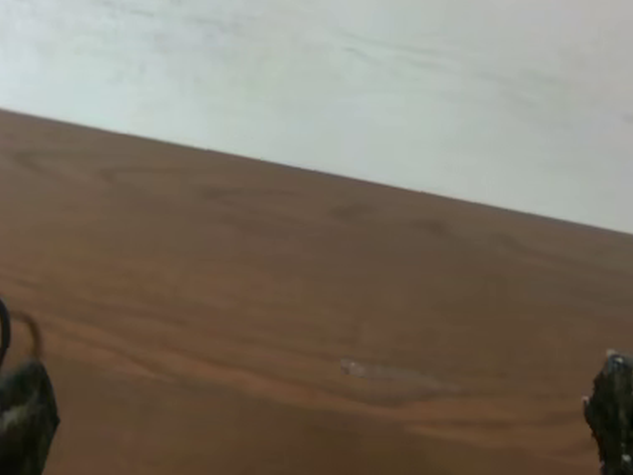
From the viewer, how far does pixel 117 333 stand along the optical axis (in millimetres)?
355

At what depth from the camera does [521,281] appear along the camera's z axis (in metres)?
0.500

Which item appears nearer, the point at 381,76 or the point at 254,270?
the point at 254,270

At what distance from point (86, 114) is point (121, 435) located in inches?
17.67

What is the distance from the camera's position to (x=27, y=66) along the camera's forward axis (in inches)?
23.79

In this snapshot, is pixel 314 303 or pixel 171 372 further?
pixel 314 303

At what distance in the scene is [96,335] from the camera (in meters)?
0.350

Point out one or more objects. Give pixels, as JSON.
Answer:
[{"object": "black cable", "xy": [4, 321]}]

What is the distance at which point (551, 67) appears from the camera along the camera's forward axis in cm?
55.3

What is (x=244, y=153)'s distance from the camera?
63.0 cm

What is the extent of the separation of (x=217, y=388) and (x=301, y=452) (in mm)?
65

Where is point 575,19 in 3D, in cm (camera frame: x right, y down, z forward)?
(25.6, -21.5, 52.8)

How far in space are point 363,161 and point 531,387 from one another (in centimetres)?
32.2

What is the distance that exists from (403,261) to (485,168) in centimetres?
19.1

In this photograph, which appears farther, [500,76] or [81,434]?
[500,76]

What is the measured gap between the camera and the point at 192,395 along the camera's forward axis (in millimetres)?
323

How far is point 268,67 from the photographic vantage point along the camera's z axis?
57.9 cm

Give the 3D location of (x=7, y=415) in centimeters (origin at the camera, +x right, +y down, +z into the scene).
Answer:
(-4.9, 2.8, 8.5)
